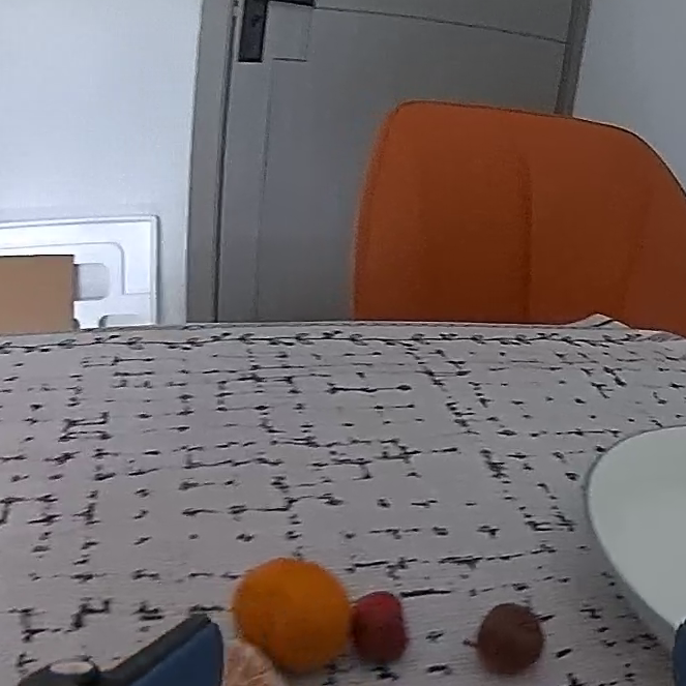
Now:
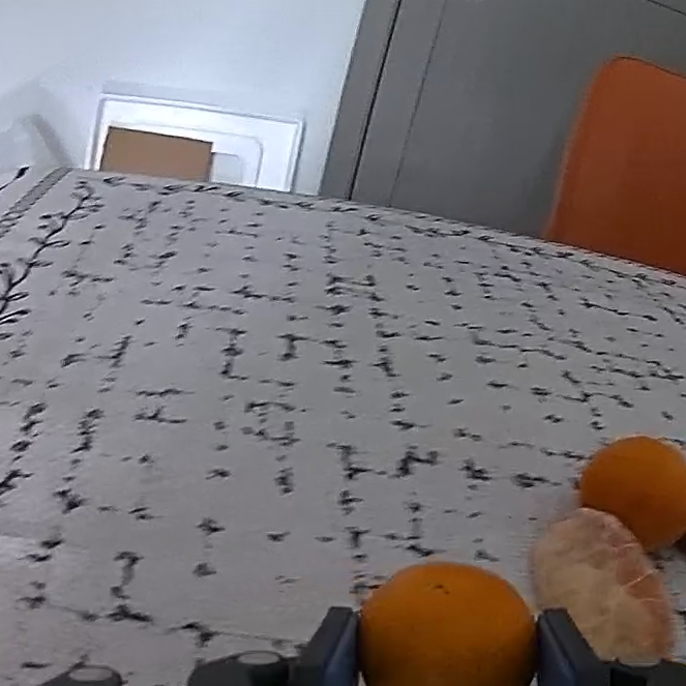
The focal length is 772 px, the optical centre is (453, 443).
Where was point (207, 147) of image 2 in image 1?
[70, 261]
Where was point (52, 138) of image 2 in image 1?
out of view
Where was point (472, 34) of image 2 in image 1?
[305, 98]
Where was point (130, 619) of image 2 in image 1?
out of view
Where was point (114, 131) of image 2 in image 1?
out of view
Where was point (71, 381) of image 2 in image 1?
out of view
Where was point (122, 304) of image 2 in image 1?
out of view
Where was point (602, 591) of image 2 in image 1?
out of view
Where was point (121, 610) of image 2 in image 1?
out of view
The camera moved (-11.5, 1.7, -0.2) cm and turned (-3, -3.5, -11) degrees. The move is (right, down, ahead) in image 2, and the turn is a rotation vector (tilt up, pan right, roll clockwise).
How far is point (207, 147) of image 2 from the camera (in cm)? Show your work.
In image 1: (70, 261)
Lens distortion: too large to triangulate
Estimated depth ≈ 152.7 cm
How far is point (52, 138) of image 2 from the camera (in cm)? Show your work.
In image 1: out of view, so can't triangulate
Estimated depth ≈ 147.8 cm
